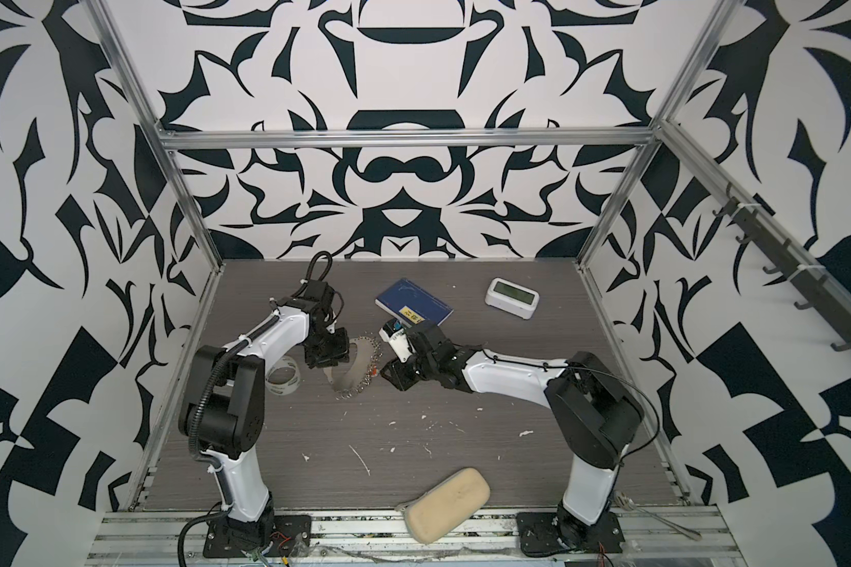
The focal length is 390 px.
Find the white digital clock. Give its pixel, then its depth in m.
(522, 301), 1.072 m
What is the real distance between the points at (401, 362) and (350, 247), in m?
0.52
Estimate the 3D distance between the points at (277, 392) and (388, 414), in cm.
27.2
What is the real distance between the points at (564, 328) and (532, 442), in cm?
37.4
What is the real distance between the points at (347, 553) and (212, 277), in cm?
90.0
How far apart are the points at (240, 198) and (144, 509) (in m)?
0.78
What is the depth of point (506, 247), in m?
1.25
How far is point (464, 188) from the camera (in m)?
1.08
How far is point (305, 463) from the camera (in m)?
0.85
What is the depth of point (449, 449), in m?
0.86
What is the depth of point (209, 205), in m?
1.11
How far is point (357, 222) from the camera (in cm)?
116.4
